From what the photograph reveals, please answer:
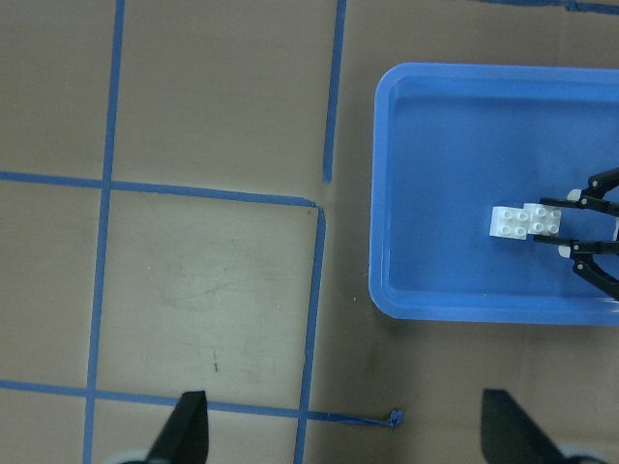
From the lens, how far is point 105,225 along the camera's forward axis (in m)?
0.499

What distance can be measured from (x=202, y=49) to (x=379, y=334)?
0.369 m

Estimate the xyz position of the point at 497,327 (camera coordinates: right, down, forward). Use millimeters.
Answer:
(205, 103, 496)

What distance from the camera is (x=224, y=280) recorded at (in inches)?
19.65

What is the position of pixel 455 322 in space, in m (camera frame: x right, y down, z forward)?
(0.158, 0.098, 0.496)

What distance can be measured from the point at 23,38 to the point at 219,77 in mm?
221

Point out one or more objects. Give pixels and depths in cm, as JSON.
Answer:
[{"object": "tray", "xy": [435, 242], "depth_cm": 49.2}]

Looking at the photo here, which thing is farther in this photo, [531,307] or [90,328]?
[90,328]

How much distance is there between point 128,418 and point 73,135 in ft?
1.059

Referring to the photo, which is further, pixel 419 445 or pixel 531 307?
pixel 419 445

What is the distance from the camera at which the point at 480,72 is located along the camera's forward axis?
0.452m

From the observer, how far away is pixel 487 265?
1.616ft

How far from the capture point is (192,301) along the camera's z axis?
50.1 cm

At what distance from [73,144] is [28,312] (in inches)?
7.73

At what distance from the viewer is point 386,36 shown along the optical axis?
0.484 meters

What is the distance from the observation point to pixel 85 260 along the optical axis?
0.501 meters

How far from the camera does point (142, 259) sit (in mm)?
500
